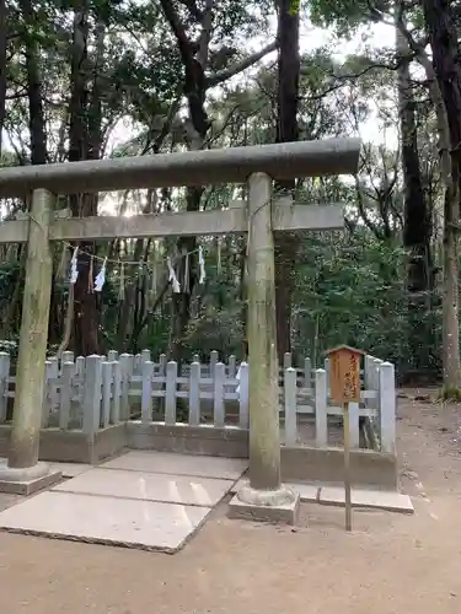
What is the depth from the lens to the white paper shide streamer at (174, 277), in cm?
461.5
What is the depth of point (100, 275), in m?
4.777
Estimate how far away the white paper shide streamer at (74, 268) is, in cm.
469.9
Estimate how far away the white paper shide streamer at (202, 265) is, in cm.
456.6
